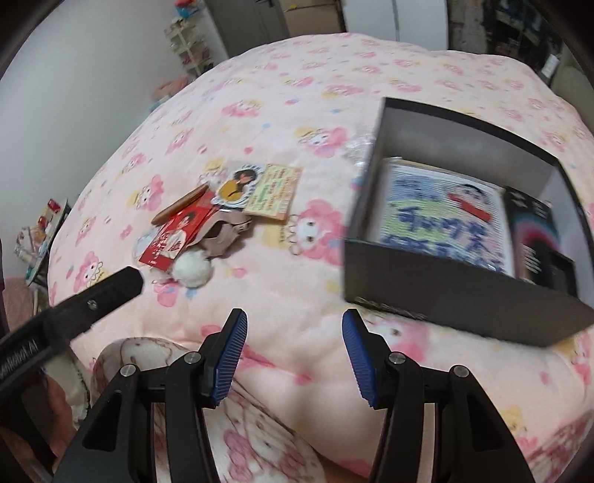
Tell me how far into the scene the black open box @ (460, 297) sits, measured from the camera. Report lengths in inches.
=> approximately 5.3 in
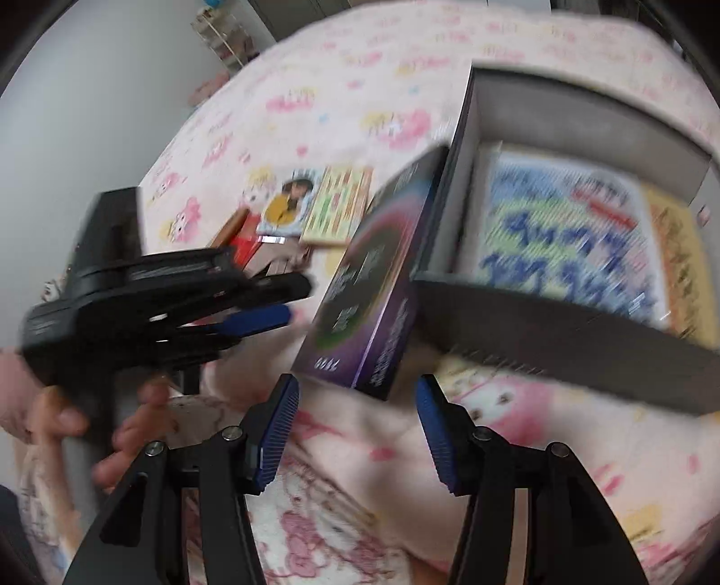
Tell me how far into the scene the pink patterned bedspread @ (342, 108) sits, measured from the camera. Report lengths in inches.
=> approximately 13.1 in
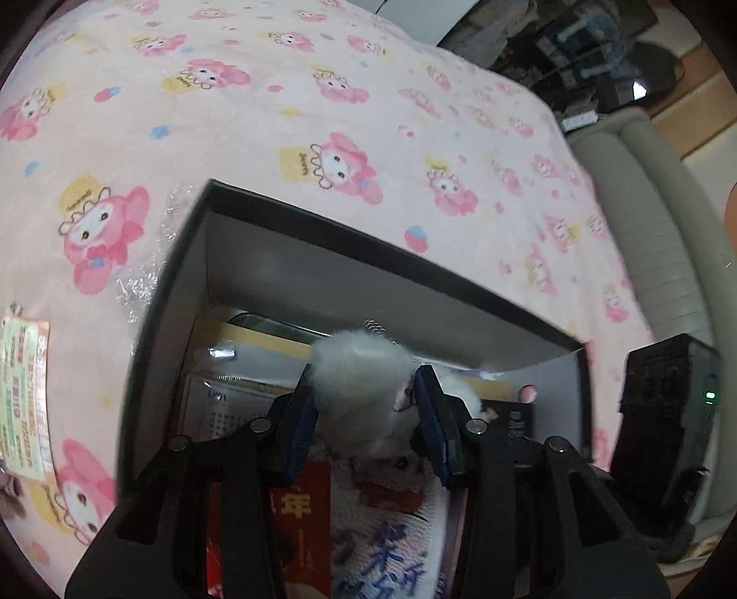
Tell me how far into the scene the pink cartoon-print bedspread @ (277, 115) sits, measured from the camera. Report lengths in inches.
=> approximately 8.9 in
